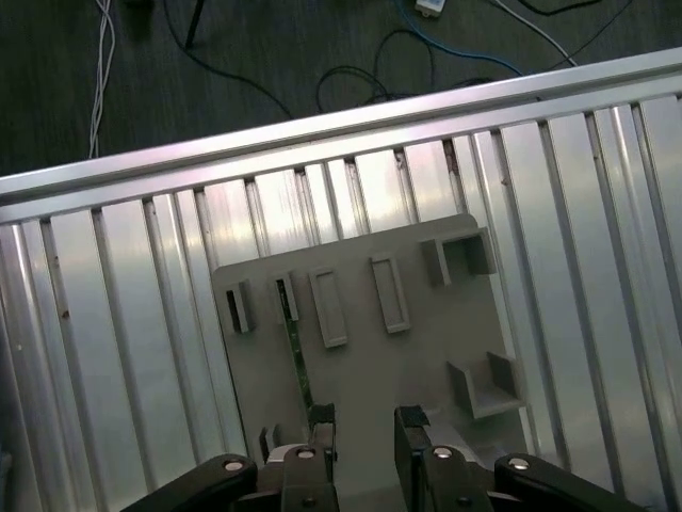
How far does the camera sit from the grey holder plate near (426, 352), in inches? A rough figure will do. 13 in
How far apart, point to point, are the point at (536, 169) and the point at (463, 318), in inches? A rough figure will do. 5 in
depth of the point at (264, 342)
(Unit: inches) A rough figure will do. 12 in
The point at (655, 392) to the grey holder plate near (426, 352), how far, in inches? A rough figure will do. 8 in
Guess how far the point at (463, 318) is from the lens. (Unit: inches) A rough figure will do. 13 in
